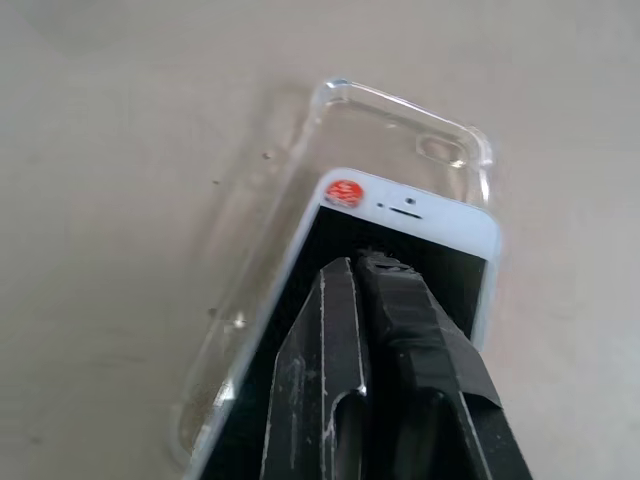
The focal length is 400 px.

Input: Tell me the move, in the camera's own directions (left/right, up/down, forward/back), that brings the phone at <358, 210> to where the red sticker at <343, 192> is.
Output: 0.1 in left, 0.2 in up, 0.2 in forward
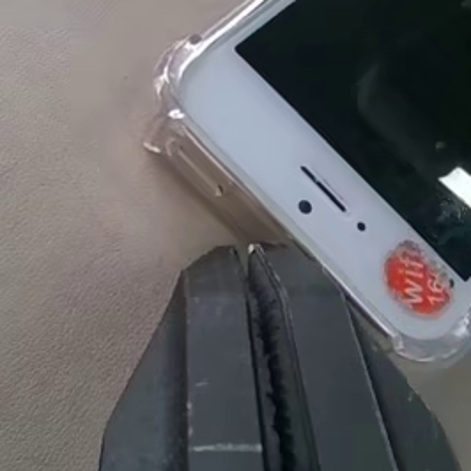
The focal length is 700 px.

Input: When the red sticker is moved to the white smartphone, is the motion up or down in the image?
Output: up
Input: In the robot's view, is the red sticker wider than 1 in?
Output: no
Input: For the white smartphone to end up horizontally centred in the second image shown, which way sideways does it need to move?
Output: left
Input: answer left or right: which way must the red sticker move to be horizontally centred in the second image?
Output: left
